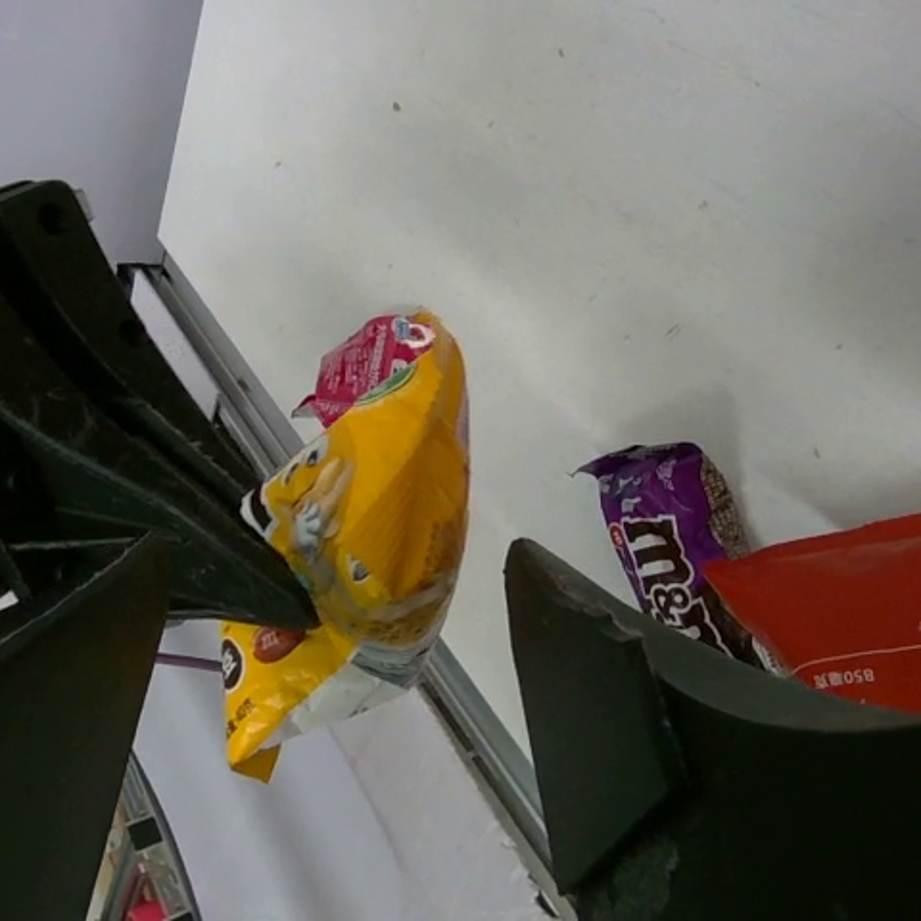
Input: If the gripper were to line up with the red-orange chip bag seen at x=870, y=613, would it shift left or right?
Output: right
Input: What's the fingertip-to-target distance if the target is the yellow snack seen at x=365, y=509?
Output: around 2.9 cm
